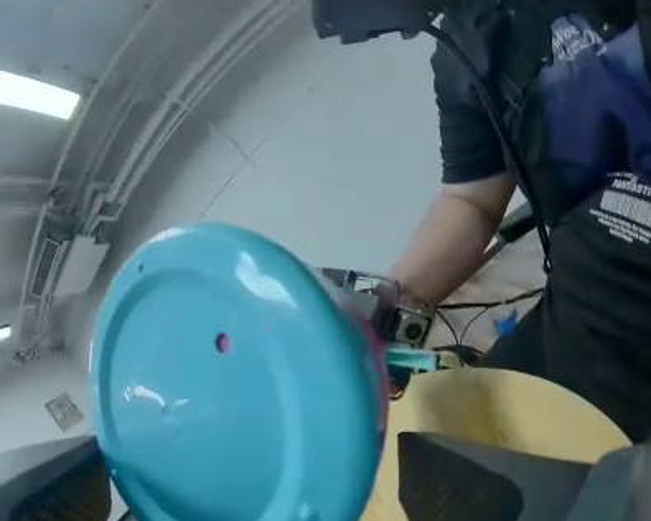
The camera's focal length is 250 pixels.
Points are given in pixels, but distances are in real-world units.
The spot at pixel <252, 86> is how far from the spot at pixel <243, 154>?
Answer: It's about 79.8 cm.
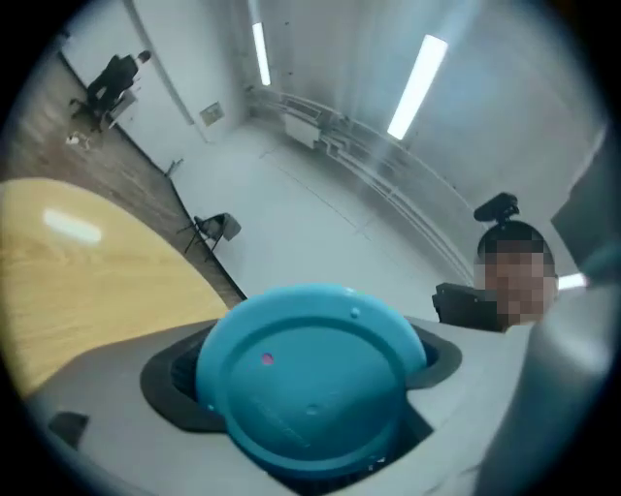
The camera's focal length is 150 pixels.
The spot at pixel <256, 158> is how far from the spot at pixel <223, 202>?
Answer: It's about 140.0 cm.
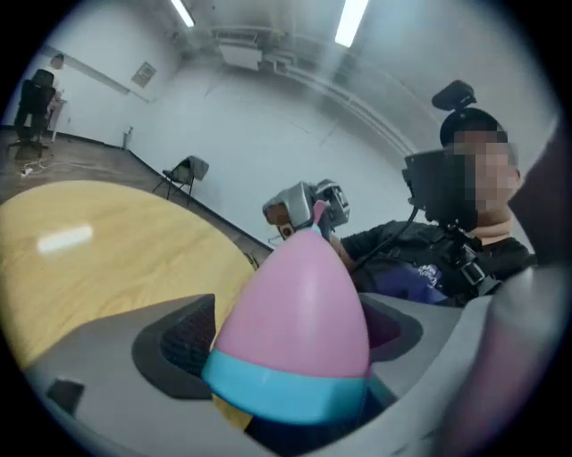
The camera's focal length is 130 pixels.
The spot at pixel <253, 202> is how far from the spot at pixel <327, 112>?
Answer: It's about 238.0 cm.
